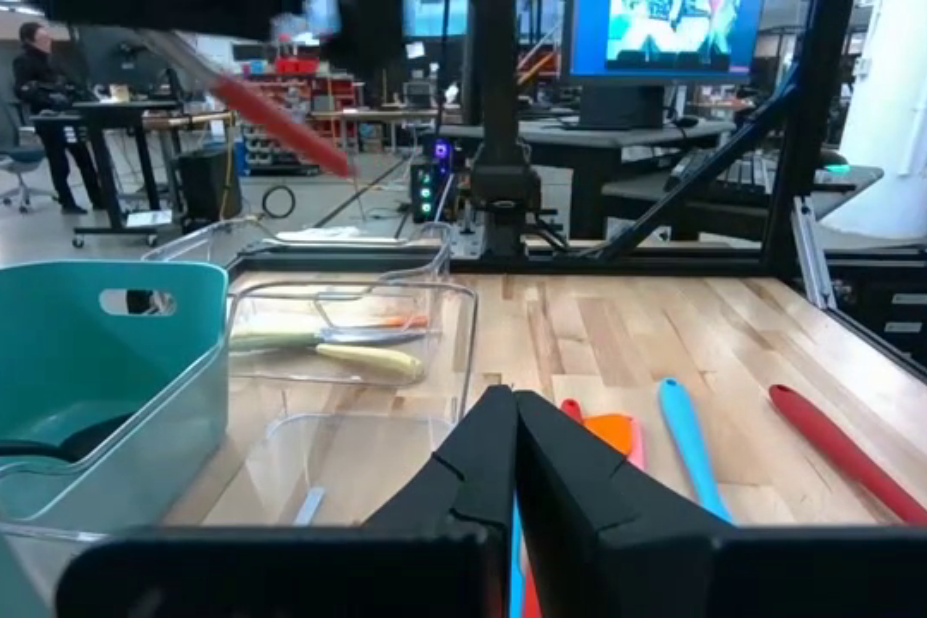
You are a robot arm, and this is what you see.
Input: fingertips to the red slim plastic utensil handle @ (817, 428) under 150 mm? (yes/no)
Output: No.
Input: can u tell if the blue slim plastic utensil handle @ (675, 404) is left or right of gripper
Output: Right.
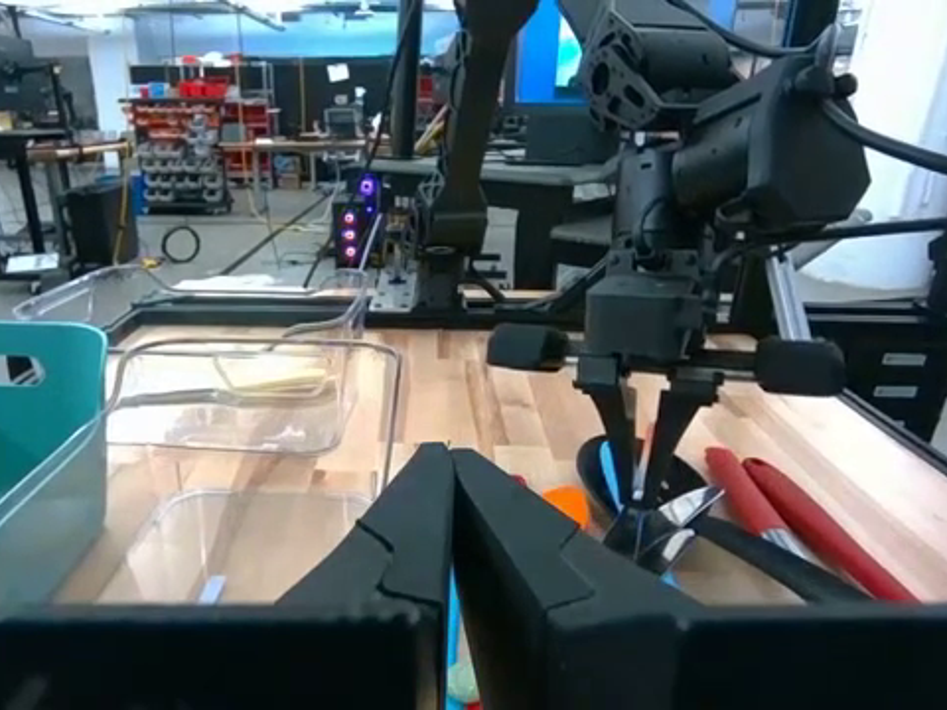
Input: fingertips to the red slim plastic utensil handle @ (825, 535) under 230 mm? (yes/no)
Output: No.
